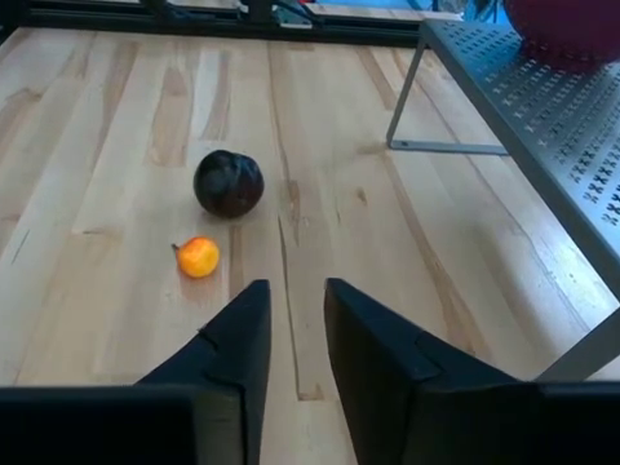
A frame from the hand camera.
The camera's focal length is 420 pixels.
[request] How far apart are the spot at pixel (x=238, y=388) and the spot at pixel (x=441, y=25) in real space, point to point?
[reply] Close to 16.6 inches.
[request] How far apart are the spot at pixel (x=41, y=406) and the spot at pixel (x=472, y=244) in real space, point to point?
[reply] Close to 15.9 inches.
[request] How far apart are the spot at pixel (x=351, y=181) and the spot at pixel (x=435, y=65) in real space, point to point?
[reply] Close to 14.0 inches.
